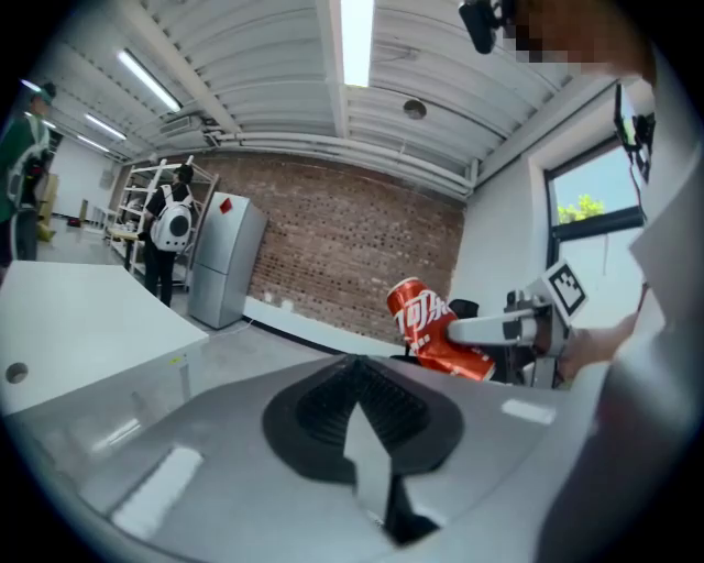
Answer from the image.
Do you think the spot at 226,309 or the spot at 218,375 is closer to the camera?

It's the spot at 218,375.

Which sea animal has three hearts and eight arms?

An octopus

Estimate the camera's range to the can at pixel 429,328. Give it in m.

It's about 0.16 metres away.

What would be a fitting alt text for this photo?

A fisheye view of a workshop-like room where a gripper holds a drink container near a table.

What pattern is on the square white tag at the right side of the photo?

A black-and-white blocky marker code

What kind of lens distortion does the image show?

Fisheye distortion with dark, rounded corners

